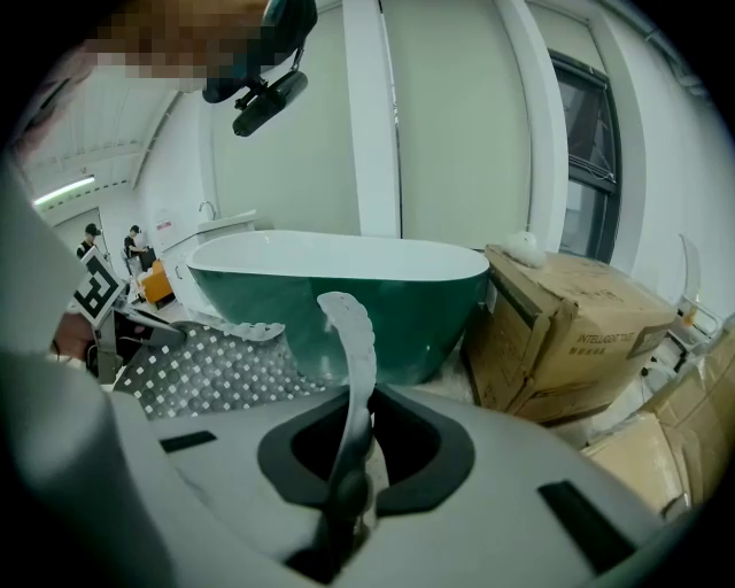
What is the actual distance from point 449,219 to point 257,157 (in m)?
1.57

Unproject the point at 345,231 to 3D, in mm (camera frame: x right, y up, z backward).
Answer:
(-175, 480, -1177)

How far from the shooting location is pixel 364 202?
915 mm

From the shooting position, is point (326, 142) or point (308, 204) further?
point (308, 204)

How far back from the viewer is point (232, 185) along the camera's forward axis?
1214mm

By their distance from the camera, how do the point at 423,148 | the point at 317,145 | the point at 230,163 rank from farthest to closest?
the point at 230,163 → the point at 317,145 → the point at 423,148

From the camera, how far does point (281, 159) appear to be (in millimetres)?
1020

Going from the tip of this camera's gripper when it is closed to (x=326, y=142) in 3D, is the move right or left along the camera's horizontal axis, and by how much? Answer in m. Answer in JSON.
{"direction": "left", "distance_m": 0.279}

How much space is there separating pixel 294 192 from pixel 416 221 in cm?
92.3

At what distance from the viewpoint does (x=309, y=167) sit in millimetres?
1013

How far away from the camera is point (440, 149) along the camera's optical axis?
767 mm

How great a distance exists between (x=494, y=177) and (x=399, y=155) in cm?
57.0

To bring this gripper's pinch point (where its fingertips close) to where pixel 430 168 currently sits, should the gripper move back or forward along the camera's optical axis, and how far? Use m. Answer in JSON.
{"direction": "forward", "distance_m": 0.727}

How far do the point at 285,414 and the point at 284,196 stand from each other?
1529 mm

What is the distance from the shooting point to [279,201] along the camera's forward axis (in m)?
1.19

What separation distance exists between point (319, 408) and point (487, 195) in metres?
1.21

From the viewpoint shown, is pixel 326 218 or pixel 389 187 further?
pixel 326 218

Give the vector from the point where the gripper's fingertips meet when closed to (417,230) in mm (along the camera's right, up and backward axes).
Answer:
(306, 485, -920)

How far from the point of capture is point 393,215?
909 millimetres

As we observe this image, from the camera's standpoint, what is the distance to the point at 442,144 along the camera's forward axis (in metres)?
0.75

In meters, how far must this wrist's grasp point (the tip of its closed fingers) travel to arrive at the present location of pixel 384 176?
1.01

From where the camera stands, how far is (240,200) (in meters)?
1.27

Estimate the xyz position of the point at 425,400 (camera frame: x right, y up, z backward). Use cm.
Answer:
(2.8, -5.1, -7.8)

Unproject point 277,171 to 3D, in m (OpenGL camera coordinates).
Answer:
(-0.717, 0.989, -1.075)

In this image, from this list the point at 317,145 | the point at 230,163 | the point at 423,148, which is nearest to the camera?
the point at 423,148

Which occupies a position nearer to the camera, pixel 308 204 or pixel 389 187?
pixel 389 187

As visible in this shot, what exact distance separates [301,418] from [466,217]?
1.17m
